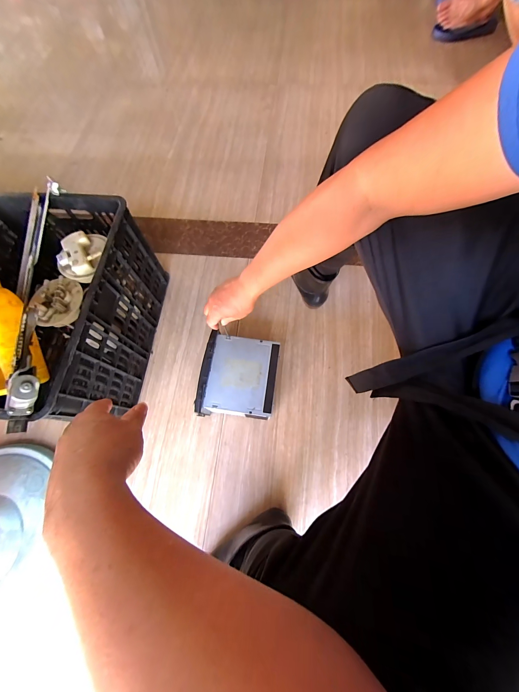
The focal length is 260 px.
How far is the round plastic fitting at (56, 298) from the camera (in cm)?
56.7
